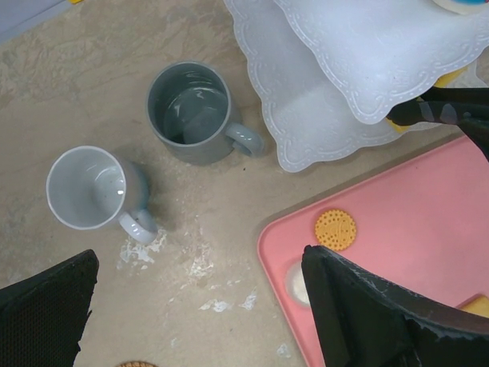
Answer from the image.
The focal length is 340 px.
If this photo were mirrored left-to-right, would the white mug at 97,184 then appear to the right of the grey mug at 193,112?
yes
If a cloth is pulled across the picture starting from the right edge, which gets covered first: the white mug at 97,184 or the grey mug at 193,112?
the grey mug
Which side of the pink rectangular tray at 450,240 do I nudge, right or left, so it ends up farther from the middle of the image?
left
